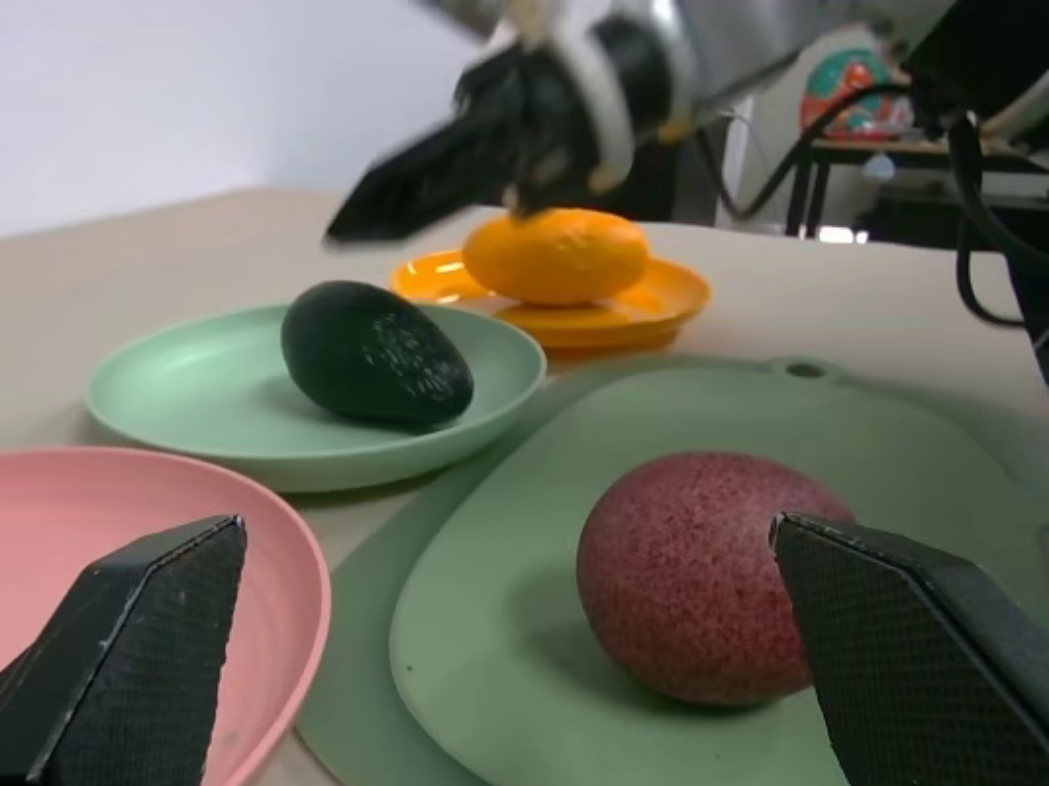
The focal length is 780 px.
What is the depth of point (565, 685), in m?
0.19
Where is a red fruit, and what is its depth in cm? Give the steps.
Pixel: (681, 587)
Opposite edges: (674, 696), (734, 456)
Span in the image = √((734 − 674)² + (696 − 456)²) = 247 px
Physical span ≈ 5.5 cm
Distance = focal length × physical span ÷ span in the image = 780 × 5.5 ÷ 247 = 17.4 cm
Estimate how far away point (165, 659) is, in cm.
7.5
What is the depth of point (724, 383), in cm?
36.1
